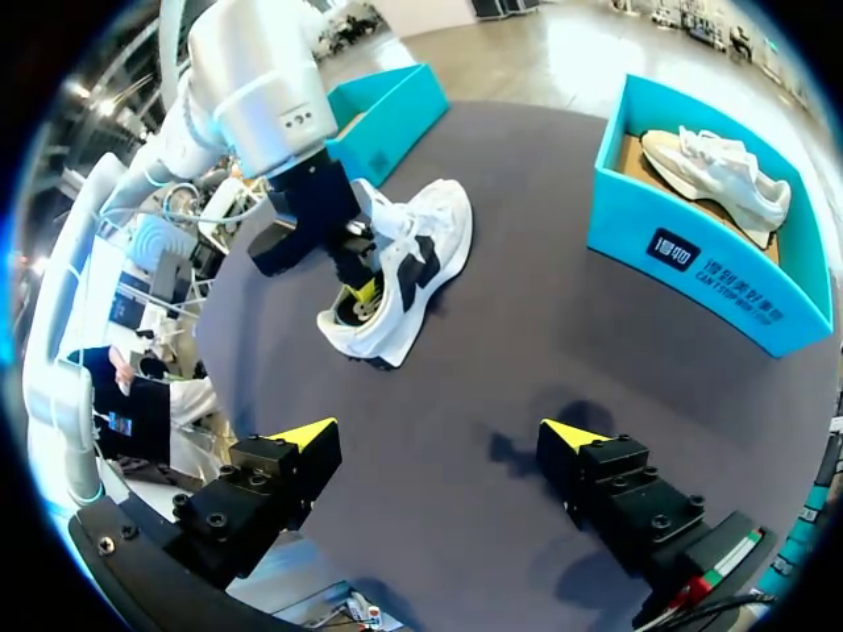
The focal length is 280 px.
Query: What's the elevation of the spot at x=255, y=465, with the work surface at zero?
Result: 285 mm
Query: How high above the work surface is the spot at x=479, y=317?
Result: 0 mm
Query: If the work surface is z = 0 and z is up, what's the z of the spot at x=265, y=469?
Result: 284 mm
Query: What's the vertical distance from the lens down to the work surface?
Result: 329 mm
